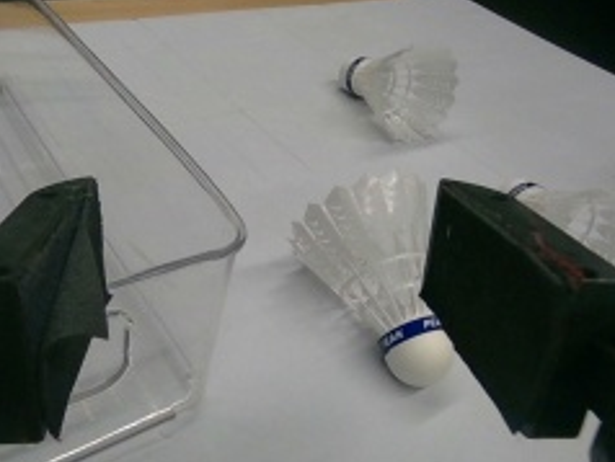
1. What gripper opening do I need for the white plastic shuttlecock at (404, 81)?
Just about 6.4cm.
2. Range to the white plastic shuttlecock at (404, 81)?
It's about 35.8cm away.
